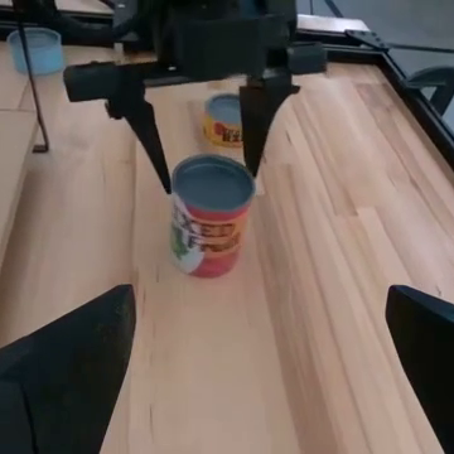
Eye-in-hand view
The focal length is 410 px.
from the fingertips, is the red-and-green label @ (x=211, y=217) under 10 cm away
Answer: nope
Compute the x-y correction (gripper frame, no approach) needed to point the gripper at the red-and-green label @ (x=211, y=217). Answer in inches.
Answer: left by 1.0 in, down by 1.7 in
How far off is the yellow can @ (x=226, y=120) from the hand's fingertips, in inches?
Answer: about 15.2 in
